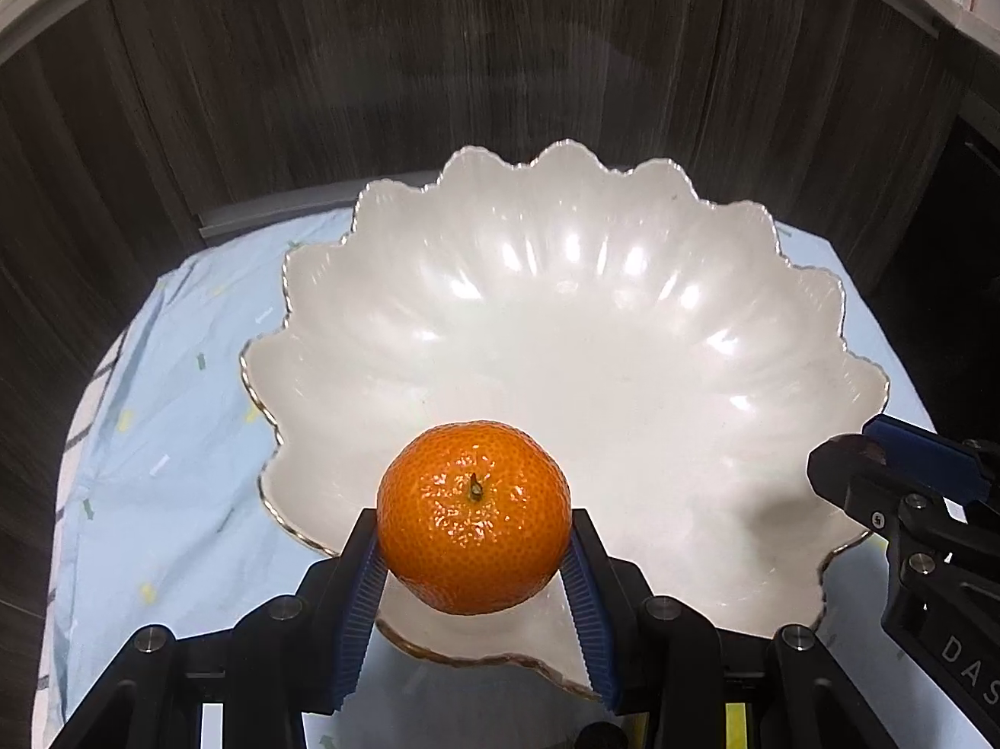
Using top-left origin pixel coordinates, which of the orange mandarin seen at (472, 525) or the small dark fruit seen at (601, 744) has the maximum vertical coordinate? The small dark fruit
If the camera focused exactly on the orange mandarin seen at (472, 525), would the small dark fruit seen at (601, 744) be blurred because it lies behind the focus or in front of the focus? Behind the focus
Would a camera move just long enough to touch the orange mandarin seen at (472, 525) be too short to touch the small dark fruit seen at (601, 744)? Yes
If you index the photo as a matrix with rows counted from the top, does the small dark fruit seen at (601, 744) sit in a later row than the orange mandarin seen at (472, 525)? Yes
